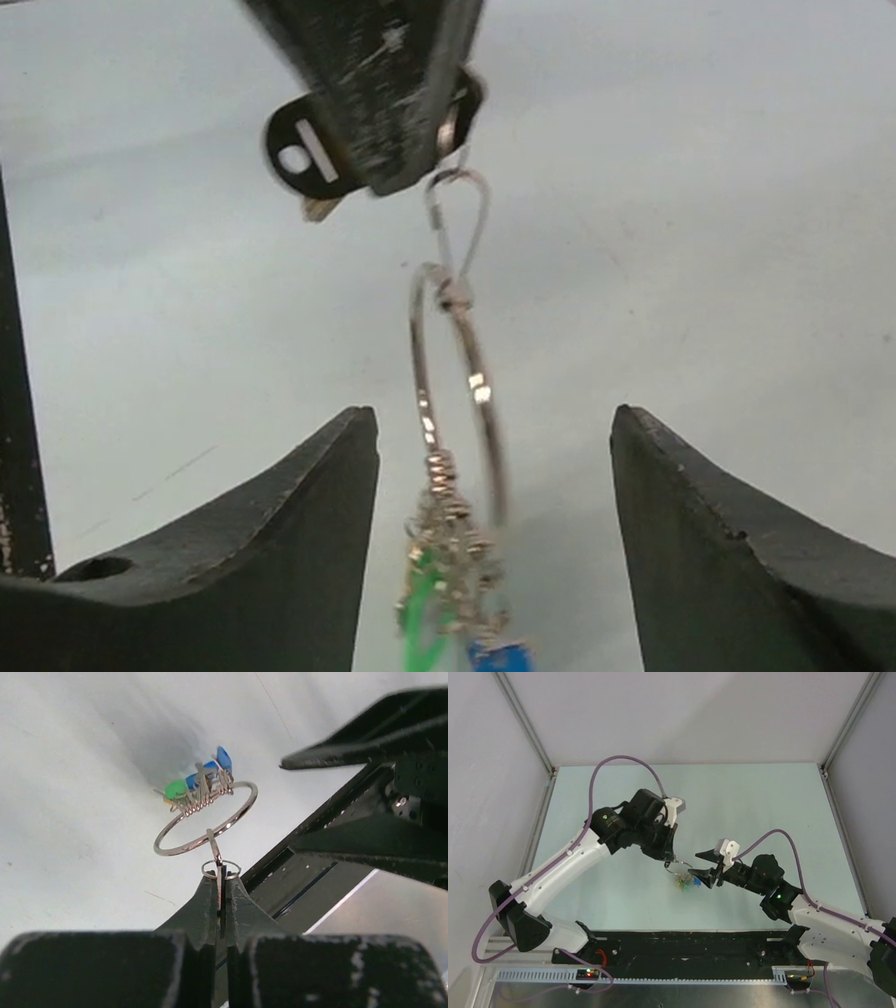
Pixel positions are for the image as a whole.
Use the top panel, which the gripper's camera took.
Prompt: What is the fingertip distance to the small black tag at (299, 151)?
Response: 71 mm

